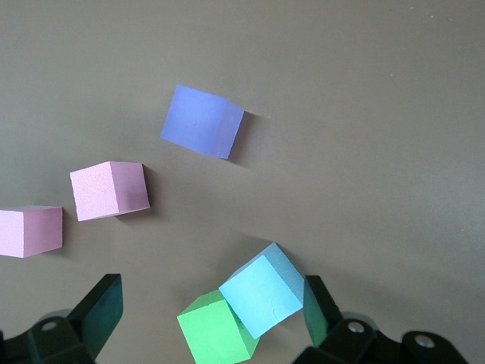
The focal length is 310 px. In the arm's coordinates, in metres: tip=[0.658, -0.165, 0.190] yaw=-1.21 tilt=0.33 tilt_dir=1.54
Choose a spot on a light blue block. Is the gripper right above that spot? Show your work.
Light blue block: at (264, 291)
Where the gripper would land: (276, 236)
Gap right in the image ≈ -0.003 m
Gap up in the image ≈ -0.045 m
Image right, in the arm's axes = (cos(yaw), sin(yaw)) = (cos(-1.21), sin(-1.21)) = (0.353, -0.936)
Image up, in the arm's axes = (-sin(yaw), cos(yaw)) = (0.936, 0.353)
Move = gap right × image right + gap up × image up = -0.003 × (0.353, -0.936) + (-0.045) × (0.936, 0.353) = (-0.043, -0.013) m
New position = tip + move = (0.658, -0.165) + (-0.043, -0.013) = (0.615, -0.178) m
Length of the move = √((-0.043)² + (-0.013)²) = 0.045 m
Lined up (within 0.02 m)? 0.045 ≥ 0.02, so no
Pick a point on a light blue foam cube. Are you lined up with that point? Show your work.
Light blue foam cube: at (202, 124)
Where the gripper would land: (276, 236)
Gap right in the image ≈ -0.061 m
Gap up in the image ≈ 0.120 m
Image right, in the arm's axes = (cos(yaw), sin(yaw)) = (cos(-1.21), sin(-1.21)) = (0.353, -0.936)
Image up, in the arm's axes = (-sin(yaw), cos(yaw)) = (0.936, 0.353)
Move = gap right × image right + gap up × image up = -0.061 × (0.353, -0.936) + 0.120 × (0.936, 0.353) = (0.091, 0.099) m
New position = tip + move = (0.658, -0.165) + (0.091, 0.099) = (0.749, -0.066) m
Length of the move = √(0.091² + 0.099²) = 0.134 m
Lined up (within 0.02 m)? 0.134 ≥ 0.02, so no
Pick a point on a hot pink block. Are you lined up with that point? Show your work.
Hot pink block: at (110, 188)
Where the gripper would land: (276, 236)
Gap right in the image ≈ -0.176 m
Gap up in the image ≈ 0.058 m
Image right, in the arm's axes = (cos(yaw), sin(yaw)) = (cos(-1.21), sin(-1.21)) = (0.353, -0.936)
Image up, in the arm's axes = (-sin(yaw), cos(yaw)) = (0.936, 0.353)
Move = gap right × image right + gap up × image up = -0.176 × (0.353, -0.936) + 0.058 × (0.936, 0.353) = (-0.008, 0.185) m
New position = tip + move = (0.658, -0.165) + (-0.008, 0.185) = (0.650, 0.020) m
Length of the move = √((-0.008)² + 0.185²) = 0.185 m
Lined up (within 0.02 m)? 0.185 ≥ 0.02, so no
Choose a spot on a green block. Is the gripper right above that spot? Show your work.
Green block: at (218, 338)
Where the gripper would land: (276, 236)
Gap right in the image ≈ -0.052 m
Gap up in the image ≈ -0.096 m
Image right, in the arm's axes = (cos(yaw), sin(yaw)) = (cos(-1.21), sin(-1.21)) = (0.353, -0.936)
Image up, in the arm's axes = (-sin(yaw), cos(yaw)) = (0.936, 0.353)
Move = gap right × image right + gap up × image up = -0.052 × (0.353, -0.936) + (-0.096) × (0.936, 0.353) = (-0.108, 0.015) m
New position = tip + move = (0.658, -0.165) + (-0.108, 0.015) = (0.550, -0.150) m
Length of the move = √((-0.108)² + 0.015²) = 0.109 m
Lined up (within 0.02 m)? 0.109 ≥ 0.02, so no
